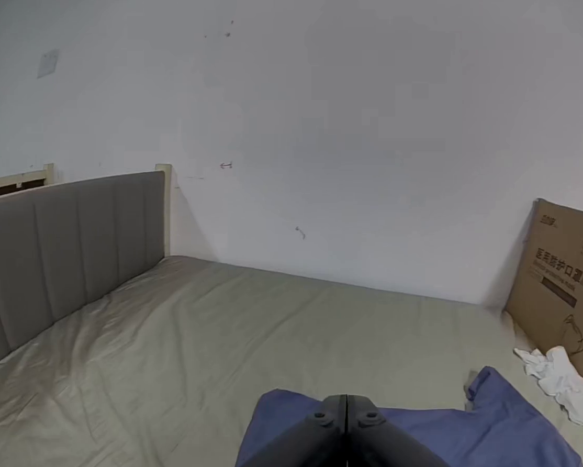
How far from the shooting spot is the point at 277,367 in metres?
0.61

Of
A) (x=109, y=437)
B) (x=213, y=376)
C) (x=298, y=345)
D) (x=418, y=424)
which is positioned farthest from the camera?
(x=298, y=345)

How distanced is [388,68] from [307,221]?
2.156 feet

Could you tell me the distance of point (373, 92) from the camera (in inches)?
38.95

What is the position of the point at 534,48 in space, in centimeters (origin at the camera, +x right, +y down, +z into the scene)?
(92.0, -80.9, 78.0)

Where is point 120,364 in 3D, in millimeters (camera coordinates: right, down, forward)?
(-393, 270, 556)

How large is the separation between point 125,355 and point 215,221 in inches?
28.09

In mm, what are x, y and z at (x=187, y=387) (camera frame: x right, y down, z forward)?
(-220, 296, 523)

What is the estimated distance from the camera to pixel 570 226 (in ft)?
2.25

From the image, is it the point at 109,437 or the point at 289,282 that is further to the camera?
the point at 289,282

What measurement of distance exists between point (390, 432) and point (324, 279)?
44.09 inches

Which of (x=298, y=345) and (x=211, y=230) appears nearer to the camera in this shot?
(x=298, y=345)

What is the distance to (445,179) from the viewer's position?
1.00m

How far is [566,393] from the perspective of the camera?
44.3cm

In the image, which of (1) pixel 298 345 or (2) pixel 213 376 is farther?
(1) pixel 298 345

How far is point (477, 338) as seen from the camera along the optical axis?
775mm

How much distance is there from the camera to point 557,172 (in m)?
0.87

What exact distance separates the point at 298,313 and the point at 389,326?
278 mm

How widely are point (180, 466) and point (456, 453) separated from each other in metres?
0.47

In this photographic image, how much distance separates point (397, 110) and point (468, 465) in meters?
1.07

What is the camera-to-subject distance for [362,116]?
1.02 m

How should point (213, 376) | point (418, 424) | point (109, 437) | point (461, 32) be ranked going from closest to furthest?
point (109, 437) < point (418, 424) < point (213, 376) < point (461, 32)

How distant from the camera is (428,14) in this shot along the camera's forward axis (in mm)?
867
